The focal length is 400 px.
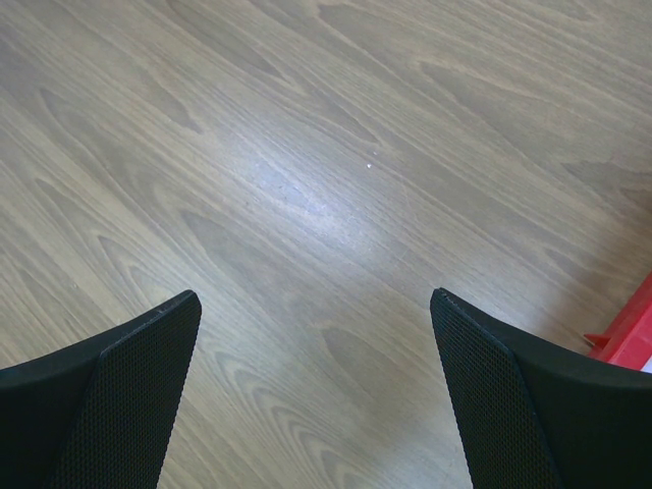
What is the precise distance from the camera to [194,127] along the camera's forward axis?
0.353 meters

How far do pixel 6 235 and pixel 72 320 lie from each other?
0.382 ft

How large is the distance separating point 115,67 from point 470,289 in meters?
0.382

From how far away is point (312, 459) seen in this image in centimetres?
28.4

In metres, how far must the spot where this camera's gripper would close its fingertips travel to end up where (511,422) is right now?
0.080

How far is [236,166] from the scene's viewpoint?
33.7 cm

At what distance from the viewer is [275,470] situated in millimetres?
288

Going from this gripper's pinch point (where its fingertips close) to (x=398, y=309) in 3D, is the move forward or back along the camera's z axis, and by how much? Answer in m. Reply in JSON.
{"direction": "forward", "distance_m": 0.140}

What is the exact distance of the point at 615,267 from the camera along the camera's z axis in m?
0.264

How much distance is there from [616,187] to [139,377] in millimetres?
309

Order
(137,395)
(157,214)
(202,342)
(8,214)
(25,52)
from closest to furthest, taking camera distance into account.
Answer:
(137,395) → (202,342) → (157,214) → (8,214) → (25,52)

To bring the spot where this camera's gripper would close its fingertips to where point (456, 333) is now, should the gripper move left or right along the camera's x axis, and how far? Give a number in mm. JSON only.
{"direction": "right", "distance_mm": 45}

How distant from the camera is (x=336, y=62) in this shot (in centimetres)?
33.4

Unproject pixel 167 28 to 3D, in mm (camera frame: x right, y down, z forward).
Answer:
(-154, -209, 379)

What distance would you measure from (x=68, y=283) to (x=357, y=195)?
26.7 centimetres

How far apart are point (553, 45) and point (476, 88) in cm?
6.5

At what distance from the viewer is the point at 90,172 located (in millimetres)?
368

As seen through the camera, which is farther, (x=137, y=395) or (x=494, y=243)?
(x=494, y=243)

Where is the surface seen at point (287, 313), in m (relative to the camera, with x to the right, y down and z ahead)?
(-0.031, 0.051, 0.306)

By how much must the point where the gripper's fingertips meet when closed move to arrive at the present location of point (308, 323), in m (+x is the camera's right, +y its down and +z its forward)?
(-0.009, 0.038, 0.152)

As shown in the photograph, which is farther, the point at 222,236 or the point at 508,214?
the point at 222,236

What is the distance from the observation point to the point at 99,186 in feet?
1.192

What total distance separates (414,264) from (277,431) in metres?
0.158

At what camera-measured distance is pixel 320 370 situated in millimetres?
293

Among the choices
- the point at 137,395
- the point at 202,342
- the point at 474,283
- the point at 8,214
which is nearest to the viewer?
the point at 137,395

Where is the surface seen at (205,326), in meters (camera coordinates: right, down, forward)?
(-0.099, 0.064, 0.318)

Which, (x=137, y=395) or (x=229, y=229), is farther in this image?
(x=229, y=229)
